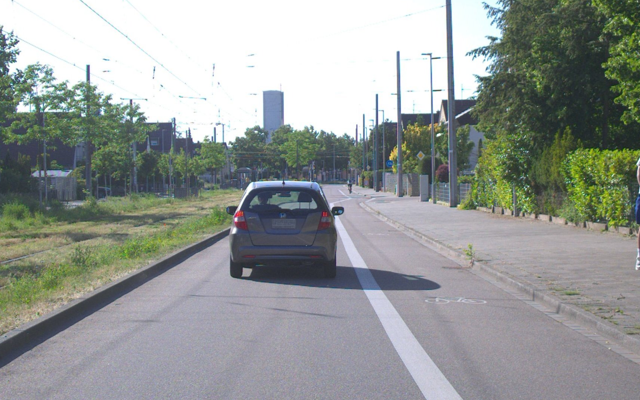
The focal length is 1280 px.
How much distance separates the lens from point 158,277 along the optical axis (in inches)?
752

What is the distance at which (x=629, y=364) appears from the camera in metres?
10.6

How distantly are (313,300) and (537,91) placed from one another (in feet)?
79.8

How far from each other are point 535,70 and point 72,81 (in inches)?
820

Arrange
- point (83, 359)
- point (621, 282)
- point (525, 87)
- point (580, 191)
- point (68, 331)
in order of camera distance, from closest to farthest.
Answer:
point (83, 359) < point (68, 331) < point (621, 282) < point (580, 191) < point (525, 87)

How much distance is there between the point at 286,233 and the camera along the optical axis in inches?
741

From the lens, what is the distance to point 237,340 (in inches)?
470

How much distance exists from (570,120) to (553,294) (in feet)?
76.6

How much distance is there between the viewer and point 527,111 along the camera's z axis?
38578mm

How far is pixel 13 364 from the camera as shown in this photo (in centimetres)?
1027

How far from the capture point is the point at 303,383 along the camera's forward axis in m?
9.48

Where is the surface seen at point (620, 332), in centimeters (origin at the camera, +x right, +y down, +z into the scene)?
(285, 125, 1220)

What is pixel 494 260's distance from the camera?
2189 cm

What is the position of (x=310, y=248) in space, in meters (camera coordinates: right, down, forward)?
(-0.13, 0.72, 18.86)

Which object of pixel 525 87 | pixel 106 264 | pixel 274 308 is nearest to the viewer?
pixel 274 308

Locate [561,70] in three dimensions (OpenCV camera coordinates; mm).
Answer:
(7107, -3799, 37691)

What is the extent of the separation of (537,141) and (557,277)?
75.8 ft

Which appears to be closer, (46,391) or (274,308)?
(46,391)

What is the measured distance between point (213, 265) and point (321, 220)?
142 inches

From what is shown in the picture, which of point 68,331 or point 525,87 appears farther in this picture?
point 525,87

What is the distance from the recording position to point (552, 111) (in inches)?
1505

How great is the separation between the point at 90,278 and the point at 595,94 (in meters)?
23.5

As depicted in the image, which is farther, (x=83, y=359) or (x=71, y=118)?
(x=71, y=118)
